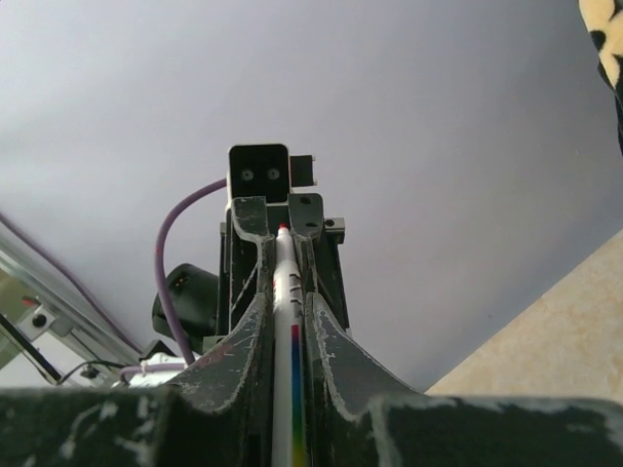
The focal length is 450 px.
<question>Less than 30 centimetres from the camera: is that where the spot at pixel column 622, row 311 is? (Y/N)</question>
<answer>N</answer>
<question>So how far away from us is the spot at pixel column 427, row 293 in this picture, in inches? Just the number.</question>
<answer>30.4</answer>
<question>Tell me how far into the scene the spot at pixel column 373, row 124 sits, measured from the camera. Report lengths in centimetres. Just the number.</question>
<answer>68.7</answer>
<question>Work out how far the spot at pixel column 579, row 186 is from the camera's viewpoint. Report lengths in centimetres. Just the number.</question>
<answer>70.4</answer>
